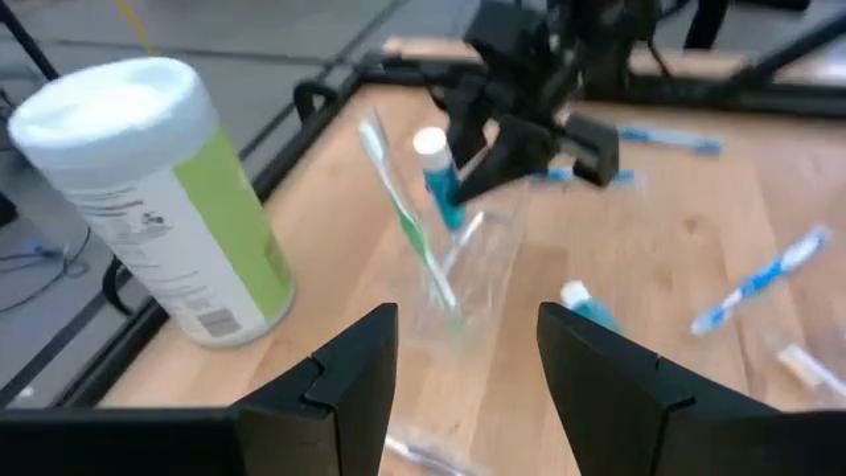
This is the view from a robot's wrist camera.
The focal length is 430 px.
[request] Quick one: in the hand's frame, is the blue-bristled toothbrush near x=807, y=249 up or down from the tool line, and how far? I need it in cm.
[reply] down: 8.1 cm
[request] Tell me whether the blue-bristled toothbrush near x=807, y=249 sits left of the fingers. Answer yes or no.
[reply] no
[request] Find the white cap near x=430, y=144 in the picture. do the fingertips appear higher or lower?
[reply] lower
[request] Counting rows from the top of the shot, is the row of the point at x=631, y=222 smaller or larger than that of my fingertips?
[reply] smaller
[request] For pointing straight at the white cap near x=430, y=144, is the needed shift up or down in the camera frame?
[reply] up
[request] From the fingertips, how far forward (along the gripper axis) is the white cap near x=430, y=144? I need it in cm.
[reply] ~19.5 cm
